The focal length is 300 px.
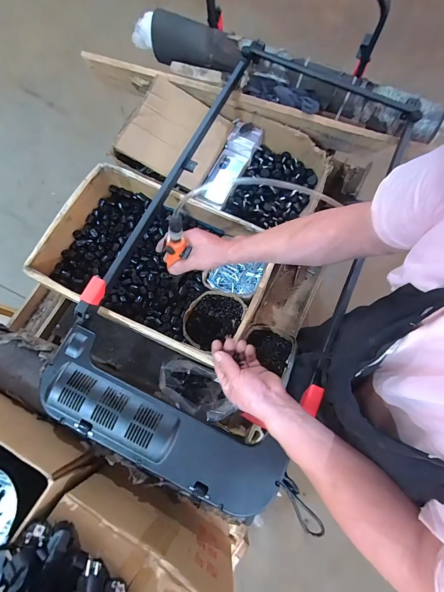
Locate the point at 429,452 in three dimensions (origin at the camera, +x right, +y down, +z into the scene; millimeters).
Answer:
(202, 153, 290)

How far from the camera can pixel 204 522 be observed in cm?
67.7

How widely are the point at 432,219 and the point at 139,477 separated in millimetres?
621

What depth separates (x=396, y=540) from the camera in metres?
0.356

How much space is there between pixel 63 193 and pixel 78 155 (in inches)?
8.99

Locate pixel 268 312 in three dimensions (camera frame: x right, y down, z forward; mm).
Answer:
(139, 47, 881)

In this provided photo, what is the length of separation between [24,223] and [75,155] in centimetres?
47.6

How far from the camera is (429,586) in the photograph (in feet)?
1.075

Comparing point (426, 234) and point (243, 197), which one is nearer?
point (426, 234)

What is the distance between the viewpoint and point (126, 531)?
0.493 metres

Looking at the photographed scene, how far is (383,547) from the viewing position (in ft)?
1.179

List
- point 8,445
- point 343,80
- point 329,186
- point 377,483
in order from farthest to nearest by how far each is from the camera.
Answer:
point 329,186 → point 343,80 → point 8,445 → point 377,483

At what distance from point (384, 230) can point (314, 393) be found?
1.018 ft

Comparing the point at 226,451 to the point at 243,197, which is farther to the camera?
the point at 243,197

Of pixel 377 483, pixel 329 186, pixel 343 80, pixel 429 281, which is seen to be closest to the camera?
pixel 429 281

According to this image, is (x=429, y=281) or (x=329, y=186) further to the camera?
(x=329, y=186)

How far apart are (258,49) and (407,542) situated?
107.0 centimetres

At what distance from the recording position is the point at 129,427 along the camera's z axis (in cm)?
53.4

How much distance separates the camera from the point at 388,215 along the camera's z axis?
1.224ft

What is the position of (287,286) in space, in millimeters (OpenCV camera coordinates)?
(197, -30, 898)

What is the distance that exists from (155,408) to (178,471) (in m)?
0.113

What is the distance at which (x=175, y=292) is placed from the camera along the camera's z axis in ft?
2.599

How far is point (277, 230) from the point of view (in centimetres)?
54.3
